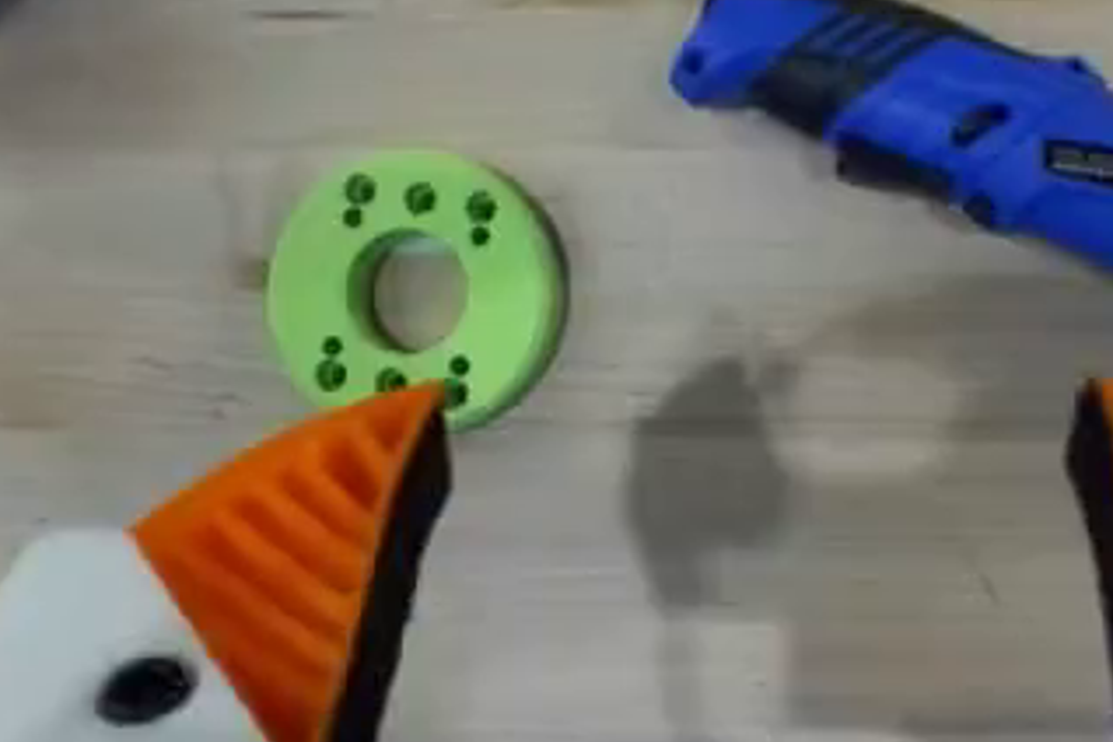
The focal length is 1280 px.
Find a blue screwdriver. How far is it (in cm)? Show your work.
Position in the image: (964, 120)
Edges: (1040, 239), (1099, 78)
Span in the image = sqrt((1099 - 1040)**2 + (239 - 78)**2) = 171 px
Actual span ~ 4.8 cm
Depth = focal length * actual span / span in the image = 1280 * 4.8 / 171 = 35.9 cm
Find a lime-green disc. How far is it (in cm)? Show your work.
Position in the image: (404, 194)
Edges: (275, 259), (564, 311)
Span in the image = sqrt((564 - 275)**2 + (311 - 259)**2) = 294 px
Actual span ~ 9.1 cm
Depth = focal length * actual span / span in the image = 1280 * 9.1 / 294 = 39.6 cm
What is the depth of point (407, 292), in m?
0.41
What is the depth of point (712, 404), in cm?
40.0
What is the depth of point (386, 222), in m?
0.39
